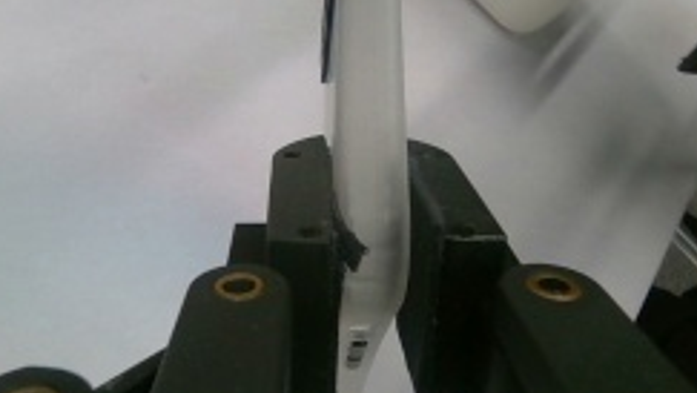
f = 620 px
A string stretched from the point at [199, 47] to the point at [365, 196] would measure 0.211 m.
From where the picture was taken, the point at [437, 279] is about 0.082 m away.
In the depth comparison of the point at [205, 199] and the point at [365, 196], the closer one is the point at [365, 196].
